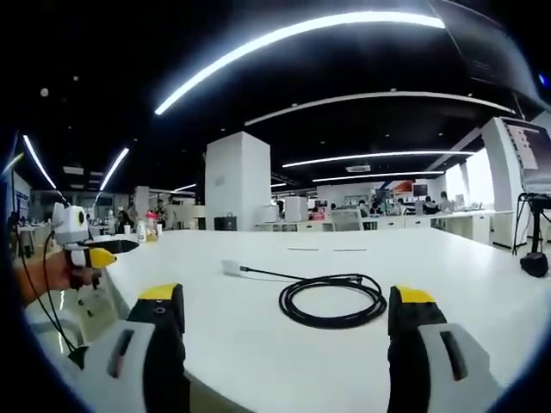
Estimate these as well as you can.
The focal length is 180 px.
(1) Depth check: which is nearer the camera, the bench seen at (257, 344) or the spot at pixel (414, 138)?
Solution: bench seen at (257, 344)
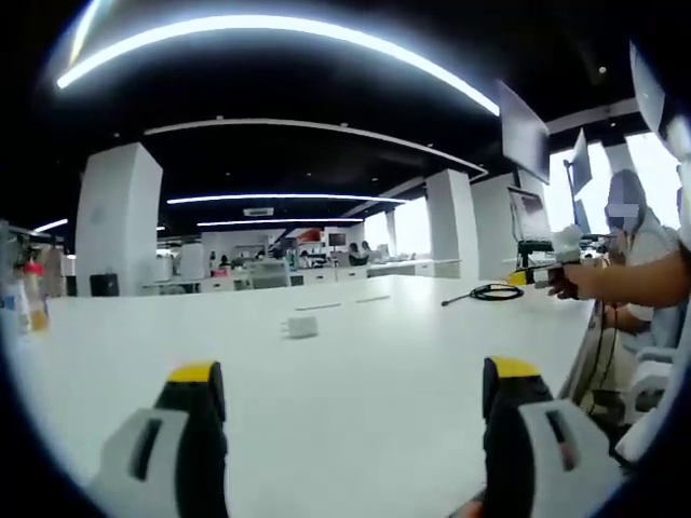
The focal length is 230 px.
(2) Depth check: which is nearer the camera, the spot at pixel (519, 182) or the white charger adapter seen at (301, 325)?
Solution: white charger adapter seen at (301, 325)
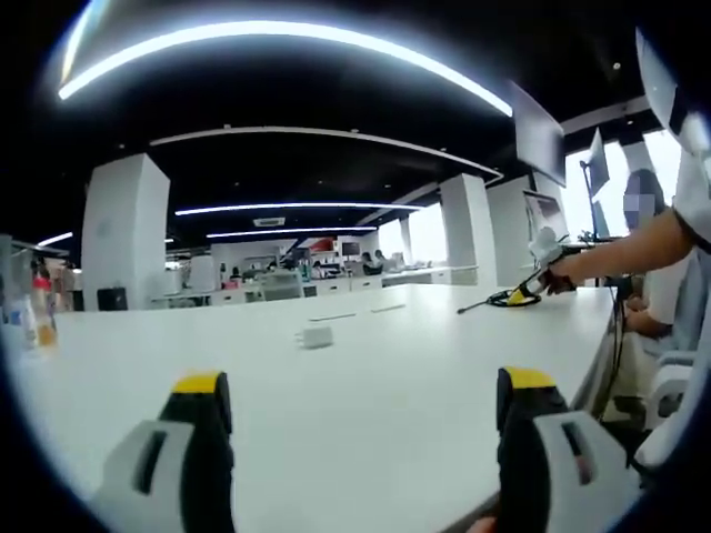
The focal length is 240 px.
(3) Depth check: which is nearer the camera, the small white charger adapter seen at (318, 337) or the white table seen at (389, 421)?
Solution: white table
